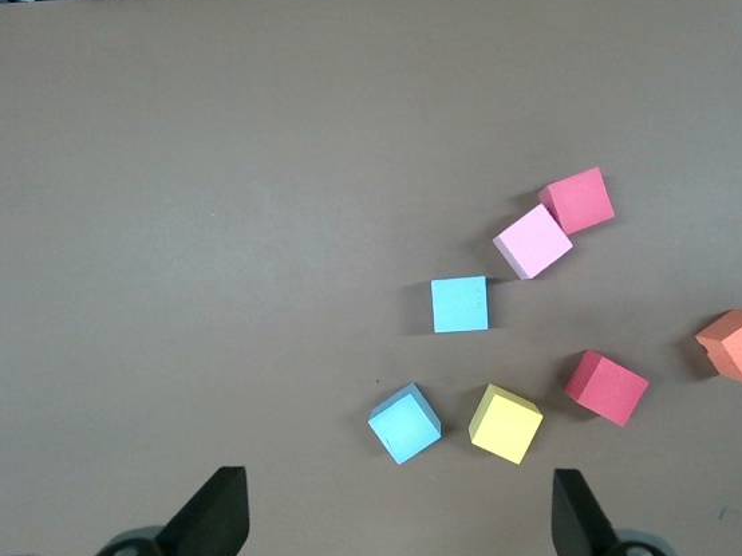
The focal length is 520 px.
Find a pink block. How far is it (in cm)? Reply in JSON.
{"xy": [533, 241], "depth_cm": 57.4}
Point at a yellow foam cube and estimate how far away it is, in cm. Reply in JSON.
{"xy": [504, 425], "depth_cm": 58.4}
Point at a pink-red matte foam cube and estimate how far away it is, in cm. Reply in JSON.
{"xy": [576, 200], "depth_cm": 57.4}
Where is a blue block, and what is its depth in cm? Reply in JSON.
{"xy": [406, 425], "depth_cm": 58.7}
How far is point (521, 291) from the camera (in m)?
0.639
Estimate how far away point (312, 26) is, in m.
0.621
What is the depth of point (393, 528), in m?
0.656
